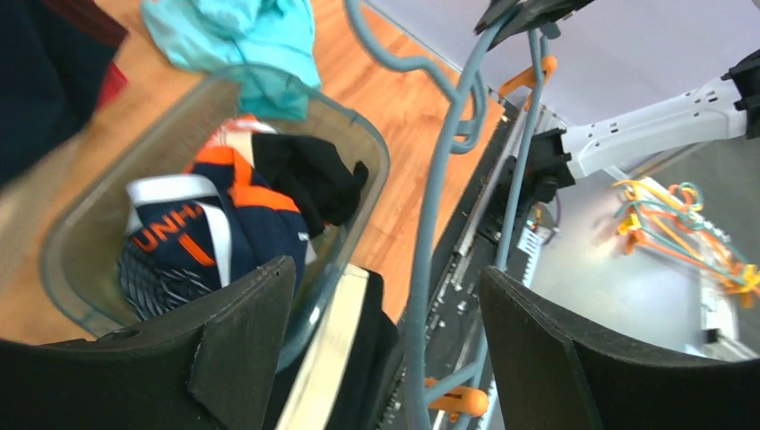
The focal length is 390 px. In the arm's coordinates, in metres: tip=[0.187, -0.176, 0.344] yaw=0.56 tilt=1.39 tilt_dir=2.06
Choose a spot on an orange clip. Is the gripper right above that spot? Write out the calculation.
Orange clip: at (547, 63)
Going straight down, the gripper lands at: (284, 372)
Error right in the picture ≈ 0.148 m
Error up in the picture ≈ 0.213 m
Picture right, in the arm's axes = (cos(yaw), sin(yaw)) = (cos(0.56), sin(0.56)) = (0.847, 0.531)
Picture up, in the arm's axes = (-sin(yaw), cos(yaw)) = (-0.531, 0.847)
Move = error right · picture right + error up · picture up = 0.148 · (0.847, 0.531) + 0.213 · (-0.531, 0.847) = (0.012, 0.259) m
New position = tip + move = (0.187, -0.176) + (0.012, 0.259) = (0.199, 0.083) m
Length of the move = √(0.012² + 0.259²) = 0.259 m
Lined up (within 0.02 m)? 0.259 ≥ 0.02, so no
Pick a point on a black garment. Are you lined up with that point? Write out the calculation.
Black garment: at (305, 172)
Going straight down, the gripper lands at: (284, 372)
Error right in the picture ≈ -0.016 m (as if seen from straight overhead; perspective puts the point's pixel right of the landing spot)
Error up in the picture ≈ 0.208 m
Picture right, in the arm's axes = (cos(yaw), sin(yaw)) = (cos(0.56), sin(0.56)) = (0.847, 0.531)
Picture up, in the arm's axes = (-sin(yaw), cos(yaw)) = (-0.531, 0.847)
Move = error right · picture right + error up · picture up = -0.016 · (0.847, 0.531) + 0.208 · (-0.531, 0.847) = (-0.124, 0.168) m
New position = tip + move = (0.187, -0.176) + (-0.124, 0.168) = (0.063, -0.008) m
Length of the move = √((-0.124)² + 0.168²) = 0.209 m
Lined up (within 0.02 m)? 0.209 ≥ 0.02, so no
